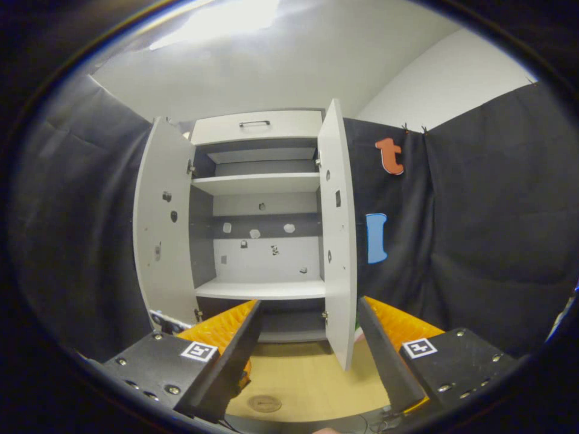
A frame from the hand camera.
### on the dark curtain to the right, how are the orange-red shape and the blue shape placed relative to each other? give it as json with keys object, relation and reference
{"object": "orange-red shape", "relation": "above", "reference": "blue shape"}

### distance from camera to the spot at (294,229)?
Depth: 88.0 centimetres.

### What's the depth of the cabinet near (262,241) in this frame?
87.2 centimetres, roughly.

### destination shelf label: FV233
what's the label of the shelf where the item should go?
shelf FV233

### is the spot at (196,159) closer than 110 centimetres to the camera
yes

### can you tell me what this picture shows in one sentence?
a fisheye view of an open, mostly empty white cabinet with shelves, dark curtains around it, and two gripper fingers in the foreground.

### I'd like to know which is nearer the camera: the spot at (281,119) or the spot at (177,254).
The spot at (177,254) sits closer.

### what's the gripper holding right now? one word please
nothing

